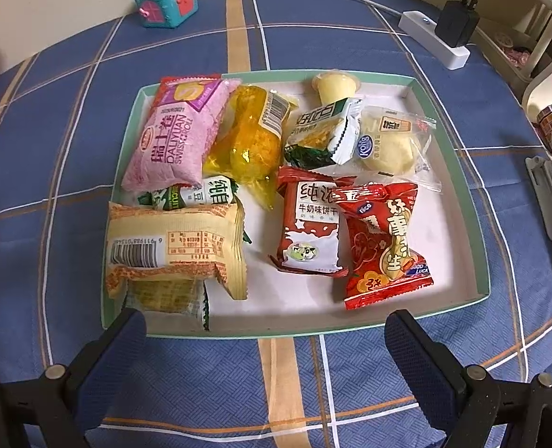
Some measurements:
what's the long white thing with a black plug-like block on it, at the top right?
looks like a power strip
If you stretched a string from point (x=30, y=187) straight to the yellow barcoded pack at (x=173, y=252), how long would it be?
243 millimetres
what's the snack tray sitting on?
a blue striped cloth
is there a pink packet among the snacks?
Yes, there's a pink packet in with the snacks.
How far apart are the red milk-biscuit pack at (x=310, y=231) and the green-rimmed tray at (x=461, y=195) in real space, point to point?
143 millimetres
